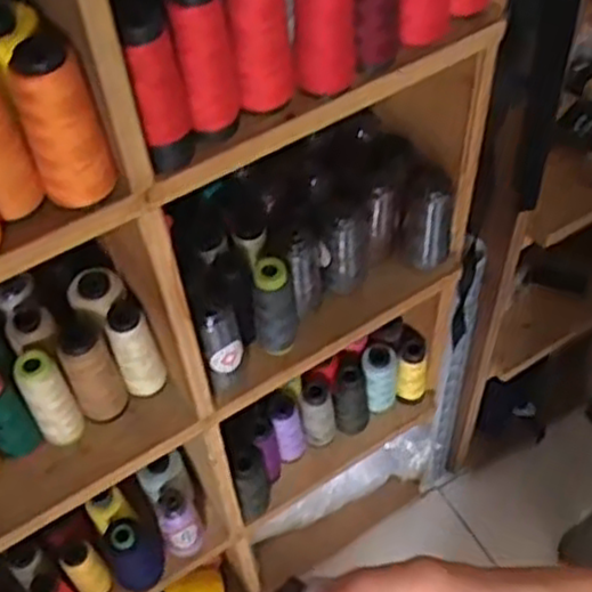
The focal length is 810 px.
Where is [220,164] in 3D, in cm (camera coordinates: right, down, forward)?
(-5.3, -9.3, 57.3)

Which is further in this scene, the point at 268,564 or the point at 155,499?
the point at 268,564

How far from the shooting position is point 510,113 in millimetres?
904

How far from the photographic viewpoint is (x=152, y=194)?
0.55 metres

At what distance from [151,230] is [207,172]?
0.06 metres

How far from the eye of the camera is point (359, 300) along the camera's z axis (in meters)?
0.85

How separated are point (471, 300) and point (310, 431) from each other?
270 mm

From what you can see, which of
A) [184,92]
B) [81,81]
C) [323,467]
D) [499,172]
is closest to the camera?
[81,81]

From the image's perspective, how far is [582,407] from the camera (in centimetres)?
149.6

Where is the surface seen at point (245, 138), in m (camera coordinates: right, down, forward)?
(-0.036, -0.112, 0.575)

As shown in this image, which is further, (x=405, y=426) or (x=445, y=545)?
(x=445, y=545)

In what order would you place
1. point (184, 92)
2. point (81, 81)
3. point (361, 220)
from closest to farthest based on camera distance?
1. point (81, 81)
2. point (184, 92)
3. point (361, 220)

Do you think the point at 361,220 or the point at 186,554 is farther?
the point at 186,554

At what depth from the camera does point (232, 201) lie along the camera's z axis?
31.64 inches

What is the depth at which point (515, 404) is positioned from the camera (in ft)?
4.66

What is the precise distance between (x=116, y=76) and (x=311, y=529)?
974mm

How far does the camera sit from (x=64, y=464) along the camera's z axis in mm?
782

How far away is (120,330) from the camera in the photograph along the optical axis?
0.73 m

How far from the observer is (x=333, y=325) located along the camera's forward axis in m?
0.84

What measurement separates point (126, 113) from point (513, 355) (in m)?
0.83

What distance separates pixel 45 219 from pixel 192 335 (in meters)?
0.20

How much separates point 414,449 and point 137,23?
90.6cm

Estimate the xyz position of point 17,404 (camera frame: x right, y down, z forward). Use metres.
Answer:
(-0.246, 0.096, 0.722)
